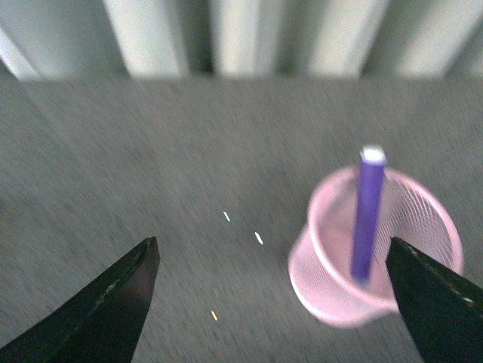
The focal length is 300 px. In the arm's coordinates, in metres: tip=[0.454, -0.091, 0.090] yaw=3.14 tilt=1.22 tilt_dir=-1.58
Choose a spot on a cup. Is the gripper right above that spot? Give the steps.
Cup: pixel (413, 215)
Where the gripper would land: (247, 352)
Offset right in the picture ~ 0.107 m
Offset up in the picture ~ 0.064 m
Picture right, in the arm's axes = (cos(yaw), sin(yaw)) = (cos(3.14), sin(3.14)) = (-1.000, 0.002)
Picture up, in the arm's axes = (-sin(yaw), cos(yaw)) = (-0.002, -1.000)
Move = offset right * picture right + offset up * picture up = 0.107 * (-1.000, 0.002) + 0.064 * (-0.002, -1.000) = (-0.107, -0.064) m
Goal = tip + move = (0.454, -0.091) + (-0.107, -0.064) = (0.347, -0.155) m
Length of the move = sqrt((-0.107)**2 + (-0.064)**2) = 0.125 m
Lined up (within 0.02 m)? 0.125 >= 0.02, so no
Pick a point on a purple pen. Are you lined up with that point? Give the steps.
Purple pen: pixel (371, 166)
Where the gripper would land: (247, 352)
Offset right in the picture ~ 0.069 m
Offset up in the picture ~ 0.074 m
Picture right, in the arm's axes = (cos(yaw), sin(yaw)) = (cos(3.14), sin(3.14)) = (-1.000, 0.002)
Picture up, in the arm's axes = (-sin(yaw), cos(yaw)) = (-0.002, -1.000)
Move = offset right * picture right + offset up * picture up = 0.069 * (-1.000, 0.002) + 0.074 * (-0.002, -1.000) = (-0.069, -0.074) m
Goal = tip + move = (0.454, -0.091) + (-0.069, -0.074) = (0.385, -0.165) m
Length of the move = sqrt((-0.069)**2 + (-0.074)**2) = 0.101 m
Lined up (within 0.02 m)? 0.101 >= 0.02, so no
